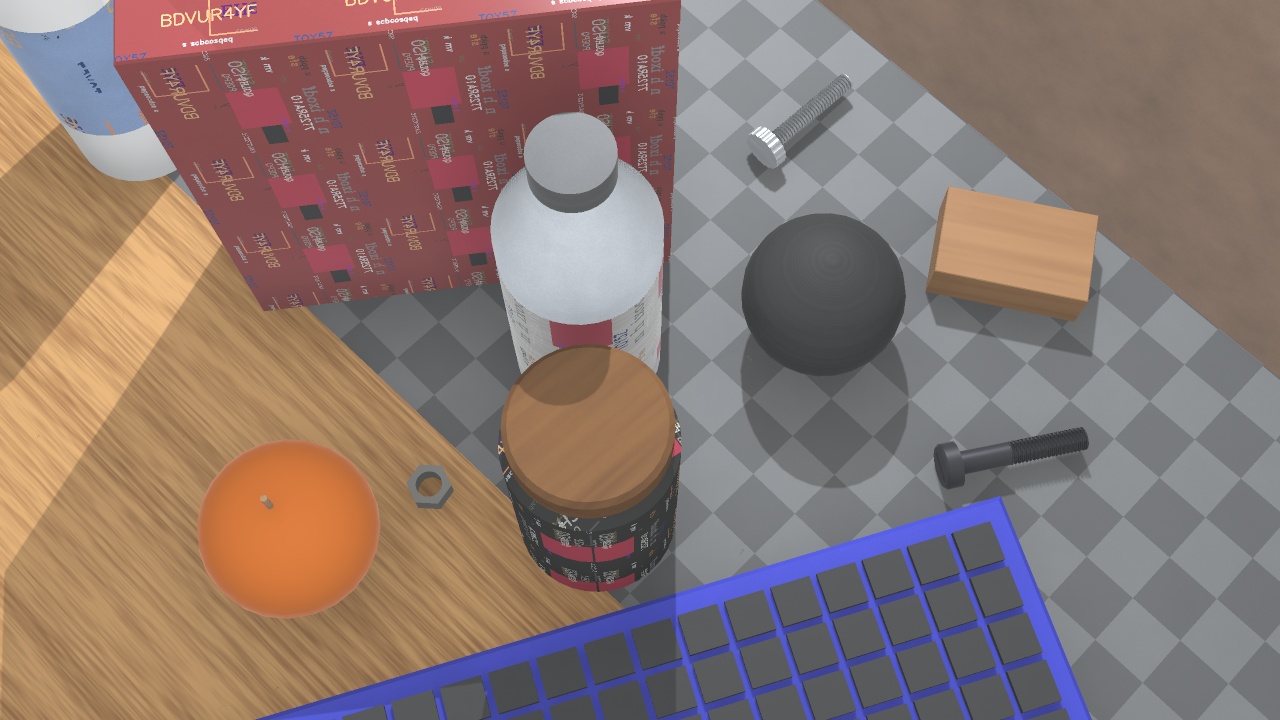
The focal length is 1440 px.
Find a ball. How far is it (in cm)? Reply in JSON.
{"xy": [823, 294], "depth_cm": 55.8}
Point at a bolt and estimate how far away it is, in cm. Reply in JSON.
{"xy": [1003, 454], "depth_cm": 58.6}
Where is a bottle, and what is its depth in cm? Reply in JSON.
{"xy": [579, 245], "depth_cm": 48.1}
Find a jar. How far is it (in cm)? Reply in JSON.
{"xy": [592, 465], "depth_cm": 47.4}
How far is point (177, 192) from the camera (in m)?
0.646
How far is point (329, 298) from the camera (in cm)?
62.0
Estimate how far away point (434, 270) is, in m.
0.609
